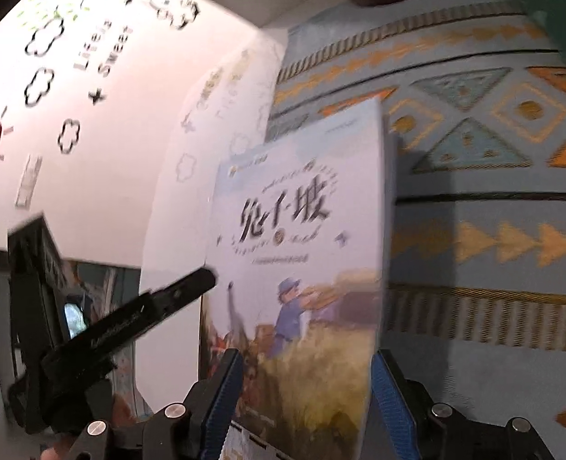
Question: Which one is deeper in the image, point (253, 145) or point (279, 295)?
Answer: Point (253, 145).

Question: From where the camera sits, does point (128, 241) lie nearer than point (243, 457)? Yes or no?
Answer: No.

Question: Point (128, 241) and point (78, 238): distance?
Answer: 10.9 inches.

